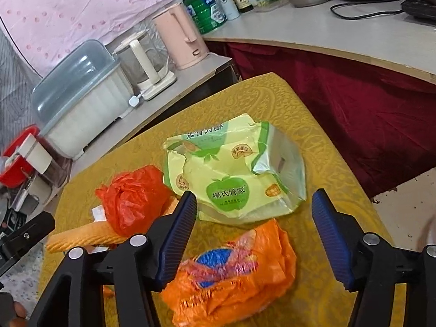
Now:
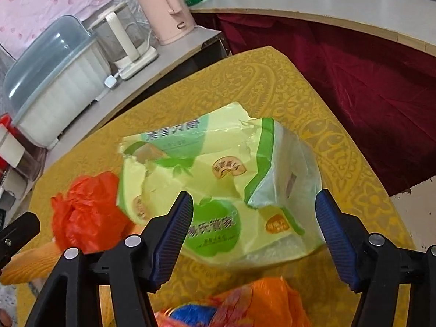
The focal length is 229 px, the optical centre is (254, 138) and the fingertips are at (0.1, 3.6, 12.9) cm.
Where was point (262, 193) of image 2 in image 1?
[261, 164]
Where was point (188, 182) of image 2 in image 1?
[215, 165]
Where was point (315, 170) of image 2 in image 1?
[299, 158]
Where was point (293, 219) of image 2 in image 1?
[282, 183]
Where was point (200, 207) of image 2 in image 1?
[222, 181]
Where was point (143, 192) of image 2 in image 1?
[184, 172]
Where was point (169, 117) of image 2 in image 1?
[194, 129]
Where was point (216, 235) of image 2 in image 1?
[233, 198]
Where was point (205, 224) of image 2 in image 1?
[225, 191]
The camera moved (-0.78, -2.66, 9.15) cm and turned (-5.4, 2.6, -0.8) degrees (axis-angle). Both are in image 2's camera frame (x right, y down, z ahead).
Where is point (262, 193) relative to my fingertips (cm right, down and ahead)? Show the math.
In image 1: (261, 164)
Lens distortion: small
Corrected for the turn = (261, 164) rotated by (5.4, -2.6, 0.8) degrees = (250, 142)
Shift in y = 142 − 193 = -51 px
Pixels from centre = 142 − 138 = 4 px
Depth = (focal length × move down − pixels from centre × move ahead) / shift = (229 × (-2.66) − 4 × 9.15) / (-51) = (-609.14 − 36.6) / (-51) = -645.74 / (-51) = 12.7 cm
Right of the camera = (x − centre x) × depth / focal length = (262 − 254) × 12.7 / 229 = 0.4 cm
Down from the camera = (y − centre y) × depth / focal length = (193 − 138) × 12.7 / 229 = 3.1 cm
From the fingertips = (right, down, depth) − fingertips = (0.4, 3.1, 12.7) − (0.1, 3.6, 12.9) = (0.3, -0.5, -0.2) cm
Between the fingers? yes
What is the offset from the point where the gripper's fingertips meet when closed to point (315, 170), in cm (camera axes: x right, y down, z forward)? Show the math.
In image 1: (299, 158)
Lens distortion: small
Corrected for the turn = (299, 158) rotated by (5.4, -2.6, 0.8) degrees = (288, 137)
Shift in y = 137 − 170 = -33 px
Pixels from centre = 137 − 138 = -1 px
Depth = (focal length × move down − pixels from centre × move ahead) / shift = (229 × (-2.66) − (-1) × 9.15) / (-33) = (-609.14 − (-9.15)) / (-33) = -599.99 / (-33) = 18.2 cm
Right of the camera ≈ 5.0 cm
Down from the camera ≈ 2.7 cm
From the fingertips = (right, down, depth) − fingertips = (5.0, 2.7, 18.2) − (0.1, 3.6, 12.9) = (4.9, -0.9, 5.3) cm
Between the fingers? no
